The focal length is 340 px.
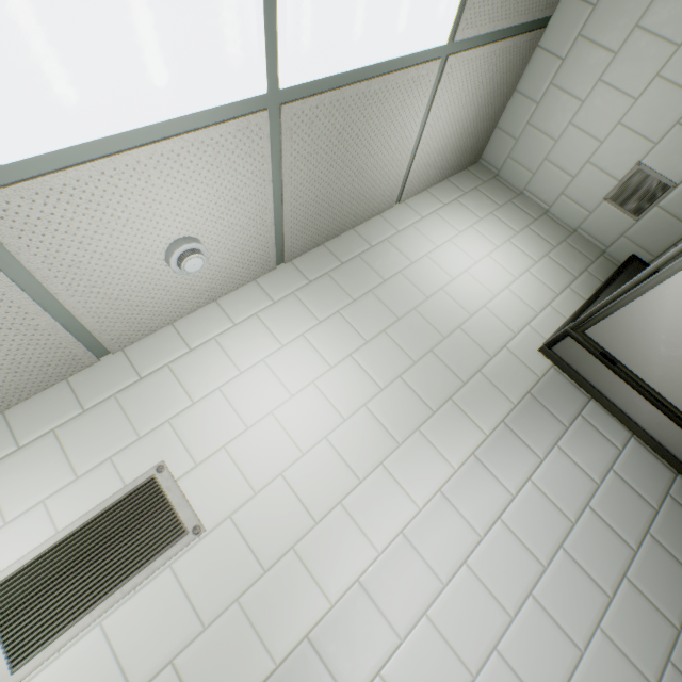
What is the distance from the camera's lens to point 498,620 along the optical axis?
1315mm

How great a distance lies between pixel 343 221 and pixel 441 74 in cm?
88

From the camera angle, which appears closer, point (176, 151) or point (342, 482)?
point (176, 151)

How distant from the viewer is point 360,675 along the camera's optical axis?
46.8 inches

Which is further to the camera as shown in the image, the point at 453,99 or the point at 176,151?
the point at 453,99

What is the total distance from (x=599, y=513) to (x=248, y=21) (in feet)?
7.65

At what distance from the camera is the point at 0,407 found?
142 centimetres

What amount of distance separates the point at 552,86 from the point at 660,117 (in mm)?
646

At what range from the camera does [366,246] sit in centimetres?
219

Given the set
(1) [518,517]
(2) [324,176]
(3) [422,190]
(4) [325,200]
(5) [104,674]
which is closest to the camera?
(5) [104,674]

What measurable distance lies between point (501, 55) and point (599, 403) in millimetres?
2020

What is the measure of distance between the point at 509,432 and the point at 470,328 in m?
0.60

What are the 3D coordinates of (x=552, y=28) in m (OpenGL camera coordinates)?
(1.28, 1.89, -2.06)

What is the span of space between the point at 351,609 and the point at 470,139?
9.35 feet

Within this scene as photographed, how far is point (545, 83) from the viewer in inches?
87.7

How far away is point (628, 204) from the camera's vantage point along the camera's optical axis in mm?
2225

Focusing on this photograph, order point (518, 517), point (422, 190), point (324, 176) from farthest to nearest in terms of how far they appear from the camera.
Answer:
point (422, 190) > point (324, 176) > point (518, 517)

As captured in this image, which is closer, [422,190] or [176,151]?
[176,151]

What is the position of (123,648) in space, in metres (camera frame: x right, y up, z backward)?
(-0.73, -1.03, -1.14)

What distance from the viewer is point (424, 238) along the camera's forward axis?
2.30 meters

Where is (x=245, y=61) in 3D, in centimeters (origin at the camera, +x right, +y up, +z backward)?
(-30, 89, -108)

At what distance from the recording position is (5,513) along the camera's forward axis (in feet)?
4.20

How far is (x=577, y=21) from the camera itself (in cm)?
197
